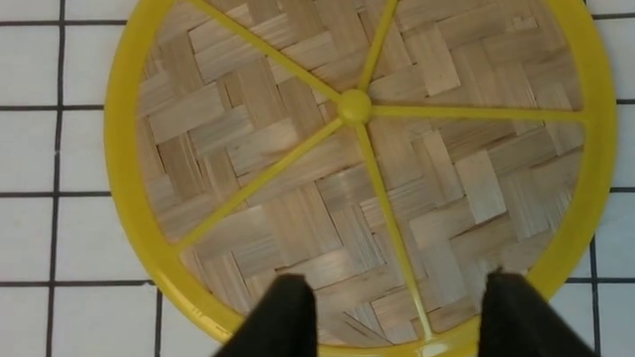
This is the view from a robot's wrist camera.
- What's farther from the viewpoint: the spot at (88,191) or the lid @ (357,108)?
a. the spot at (88,191)
b. the lid @ (357,108)
- a. the spot at (88,191)
- What distance is the spot at (236,123) from the camera at?
a. 0.34 metres
b. 0.12 metres
c. 0.56 metres
d. 0.20 metres
- a. 0.34 metres
- depth of the spot at (454,299)
a. 0.11 metres
b. 0.58 metres
c. 0.19 metres
d. 0.33 metres
- d. 0.33 metres
- What is the distance between the camera and the spot at (96,182)?
a. 0.61 metres
b. 0.14 metres
c. 0.37 metres
d. 0.23 metres
- c. 0.37 metres
